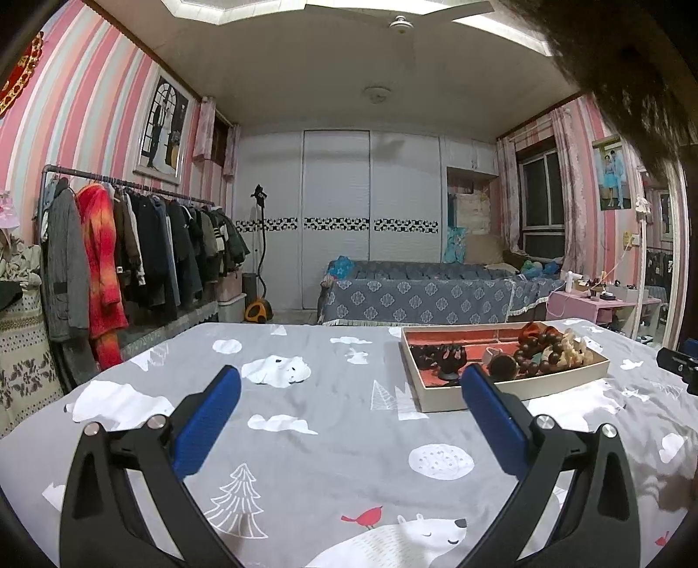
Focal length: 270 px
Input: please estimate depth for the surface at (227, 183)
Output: 333.8 cm
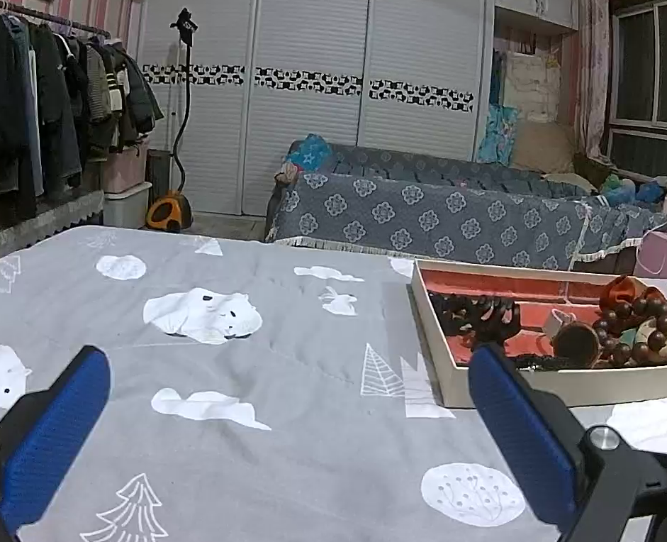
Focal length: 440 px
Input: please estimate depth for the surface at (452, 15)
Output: 312.4 cm
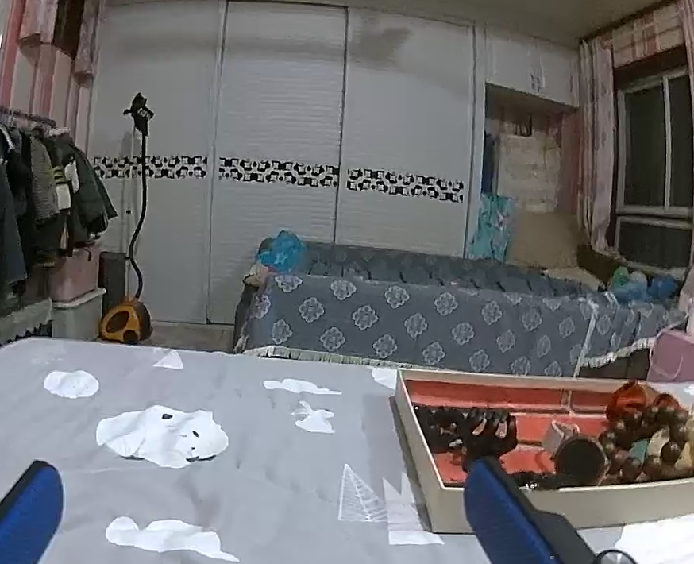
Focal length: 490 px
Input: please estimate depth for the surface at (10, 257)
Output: 154.5 cm
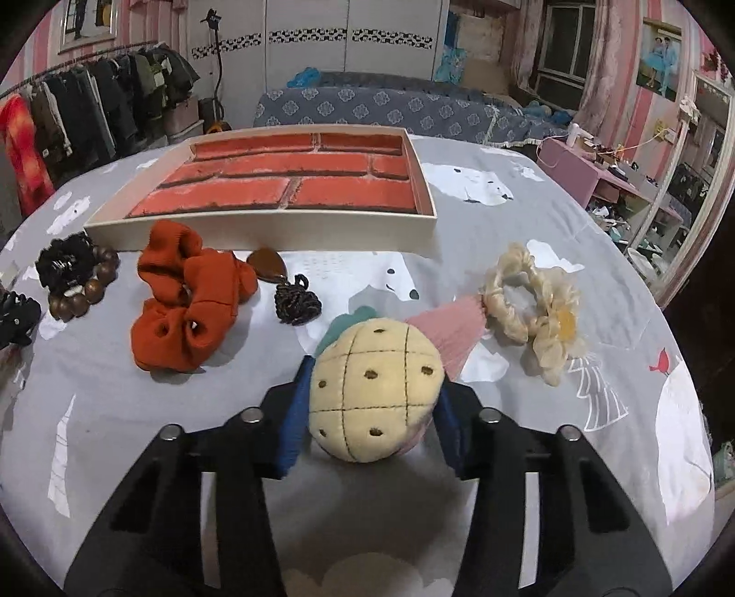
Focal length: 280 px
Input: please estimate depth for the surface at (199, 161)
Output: 33.1 cm
